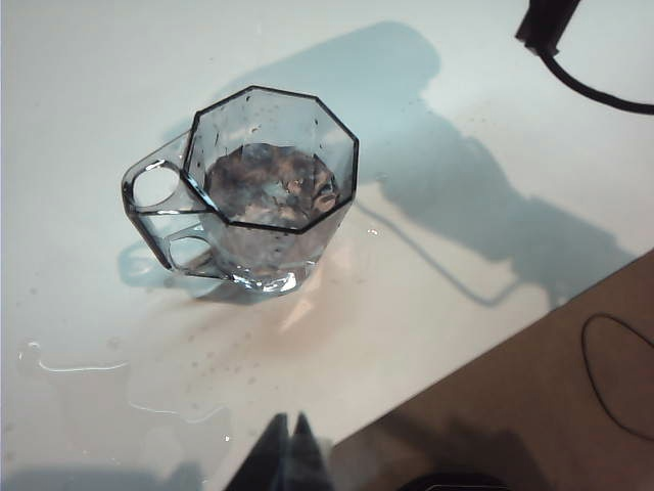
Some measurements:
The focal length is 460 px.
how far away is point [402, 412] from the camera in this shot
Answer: About 26.9 centimetres.
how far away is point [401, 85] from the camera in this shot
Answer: About 37.9 centimetres.
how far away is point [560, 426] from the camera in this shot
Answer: About 28.1 centimetres.
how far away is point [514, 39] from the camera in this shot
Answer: About 42.5 centimetres.
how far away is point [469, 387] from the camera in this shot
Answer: About 28.1 centimetres.
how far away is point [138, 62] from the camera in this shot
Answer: About 34.8 centimetres.
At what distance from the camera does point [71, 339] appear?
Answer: Roughly 26.0 centimetres.
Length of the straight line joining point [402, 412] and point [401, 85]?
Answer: Roughly 25.3 centimetres.
